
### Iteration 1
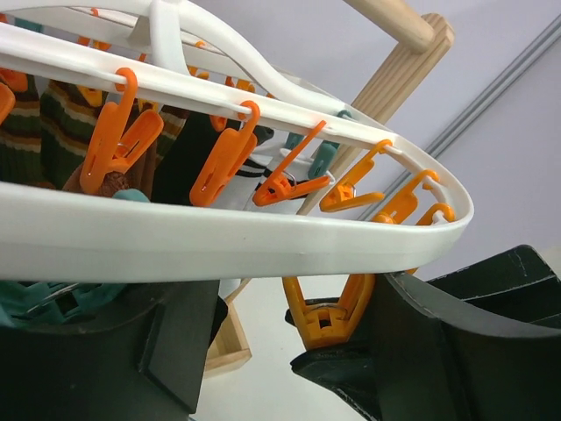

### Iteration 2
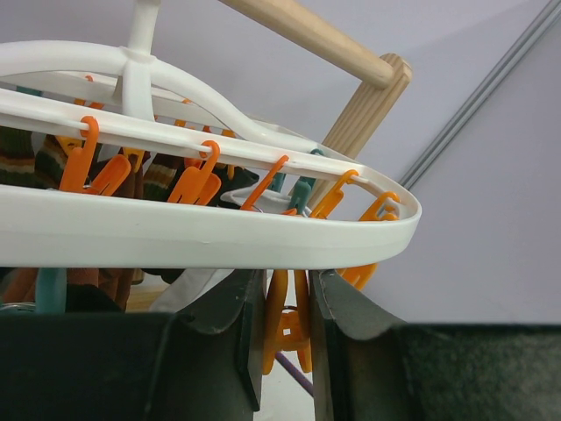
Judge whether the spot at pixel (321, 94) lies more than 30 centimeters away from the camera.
yep

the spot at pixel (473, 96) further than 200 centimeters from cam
nope

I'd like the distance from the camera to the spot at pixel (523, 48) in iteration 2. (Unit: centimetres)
approx. 79.7 centimeters

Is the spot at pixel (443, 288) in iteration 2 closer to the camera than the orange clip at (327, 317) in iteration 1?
nope

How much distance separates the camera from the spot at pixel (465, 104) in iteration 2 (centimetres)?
approx. 87.0 centimeters

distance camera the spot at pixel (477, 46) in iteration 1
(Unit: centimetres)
approx. 71.3 centimeters

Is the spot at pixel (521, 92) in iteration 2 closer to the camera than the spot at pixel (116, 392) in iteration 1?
nope

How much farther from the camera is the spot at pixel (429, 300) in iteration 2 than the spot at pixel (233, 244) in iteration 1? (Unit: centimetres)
83.8 centimeters

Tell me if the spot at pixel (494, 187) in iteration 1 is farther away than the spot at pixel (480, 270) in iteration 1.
yep

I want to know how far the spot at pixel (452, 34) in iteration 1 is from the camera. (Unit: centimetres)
approx. 32.5 centimeters

